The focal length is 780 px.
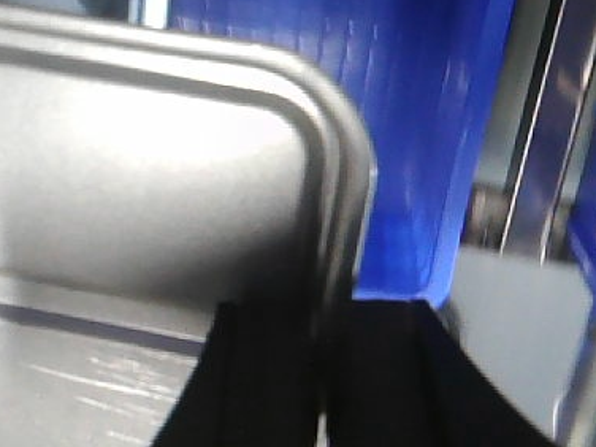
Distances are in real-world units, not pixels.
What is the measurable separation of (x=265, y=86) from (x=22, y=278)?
52 mm

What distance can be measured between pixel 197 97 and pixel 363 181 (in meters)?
0.027

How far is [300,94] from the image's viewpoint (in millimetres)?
111

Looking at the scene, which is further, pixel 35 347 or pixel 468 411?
pixel 35 347

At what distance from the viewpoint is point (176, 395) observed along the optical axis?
0.135 meters

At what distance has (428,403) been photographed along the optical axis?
9.3 centimetres

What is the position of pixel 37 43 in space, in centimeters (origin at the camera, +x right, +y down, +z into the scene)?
(-3.8, -2.6, 11.4)

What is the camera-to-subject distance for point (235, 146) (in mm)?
116

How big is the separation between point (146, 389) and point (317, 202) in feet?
0.148

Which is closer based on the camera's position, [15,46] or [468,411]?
[468,411]

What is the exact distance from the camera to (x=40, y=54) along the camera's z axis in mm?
115

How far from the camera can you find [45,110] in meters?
0.118

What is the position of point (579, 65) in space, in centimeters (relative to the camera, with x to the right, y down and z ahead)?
(22.7, -12.7, 62.1)

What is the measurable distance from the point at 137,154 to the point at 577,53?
0.573 metres

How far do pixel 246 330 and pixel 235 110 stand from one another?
32mm

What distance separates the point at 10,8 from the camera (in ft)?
0.370

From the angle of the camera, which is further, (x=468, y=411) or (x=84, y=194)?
(x=84, y=194)

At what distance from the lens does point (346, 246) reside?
4.58 inches

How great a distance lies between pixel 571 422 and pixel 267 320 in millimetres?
111

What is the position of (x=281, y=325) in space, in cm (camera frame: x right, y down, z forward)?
(-0.2, 1.4, 11.0)

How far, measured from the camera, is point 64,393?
137 millimetres
